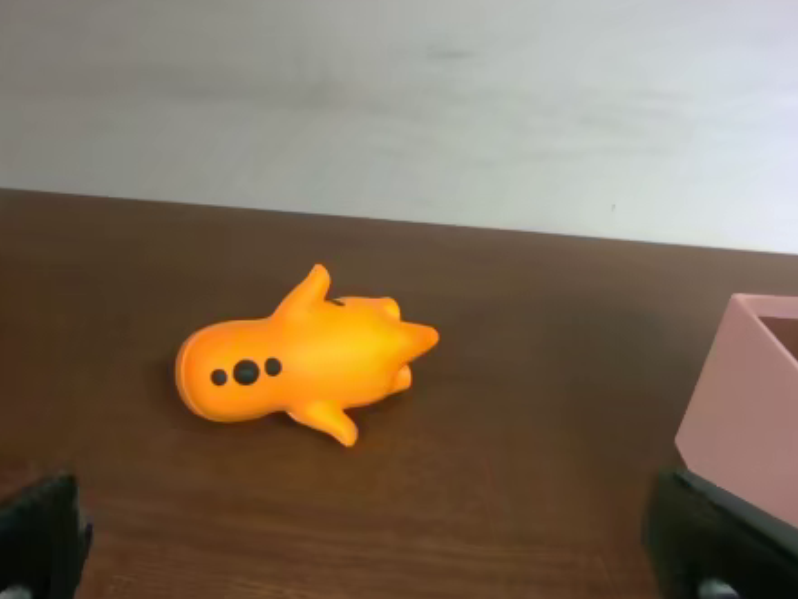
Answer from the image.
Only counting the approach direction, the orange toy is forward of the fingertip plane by 20.7 centimetres.
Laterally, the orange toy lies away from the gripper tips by 3.4 centimetres to the left.
